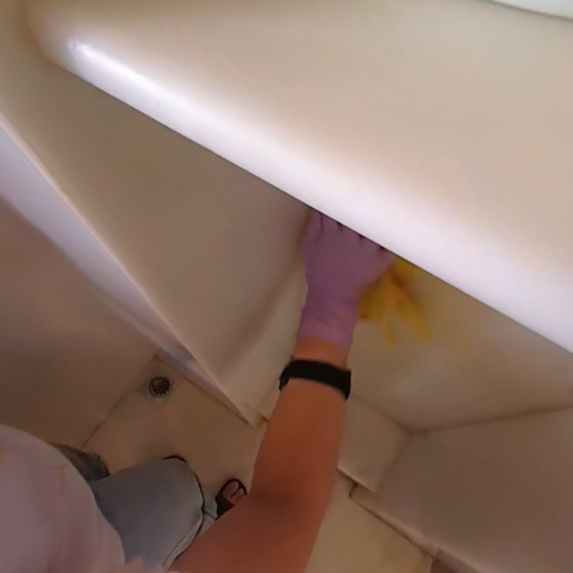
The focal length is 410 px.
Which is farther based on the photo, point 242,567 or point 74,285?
point 74,285

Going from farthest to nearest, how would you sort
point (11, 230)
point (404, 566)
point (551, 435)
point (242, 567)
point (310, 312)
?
point (404, 566), point (11, 230), point (551, 435), point (310, 312), point (242, 567)

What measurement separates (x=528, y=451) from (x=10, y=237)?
34.90 inches

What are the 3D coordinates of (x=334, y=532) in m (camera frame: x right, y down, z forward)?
(0.137, 0.698, 1.152)

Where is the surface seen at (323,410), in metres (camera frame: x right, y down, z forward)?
(0.037, 0.124, 0.405)

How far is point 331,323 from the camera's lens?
0.428m

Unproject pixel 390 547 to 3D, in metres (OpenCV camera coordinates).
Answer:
(0.285, 0.716, 1.117)

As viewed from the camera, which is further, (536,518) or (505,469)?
(505,469)

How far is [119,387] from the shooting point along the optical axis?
4.347 ft

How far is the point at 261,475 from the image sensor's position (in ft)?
1.249

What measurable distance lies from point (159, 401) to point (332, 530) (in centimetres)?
65.7

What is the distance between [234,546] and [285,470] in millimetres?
87

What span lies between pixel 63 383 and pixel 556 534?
4.376 ft

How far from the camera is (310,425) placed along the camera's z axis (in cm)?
40.0

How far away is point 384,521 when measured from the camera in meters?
1.135

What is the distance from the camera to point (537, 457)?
484mm

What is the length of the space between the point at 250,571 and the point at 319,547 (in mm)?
1015

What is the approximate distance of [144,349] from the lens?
53.63 inches

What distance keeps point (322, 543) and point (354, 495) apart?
0.163m

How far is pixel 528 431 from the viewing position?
51.6cm

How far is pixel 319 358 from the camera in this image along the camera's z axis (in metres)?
0.423

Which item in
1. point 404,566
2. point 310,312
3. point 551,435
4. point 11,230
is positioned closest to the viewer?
point 310,312

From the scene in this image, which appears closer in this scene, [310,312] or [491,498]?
[310,312]
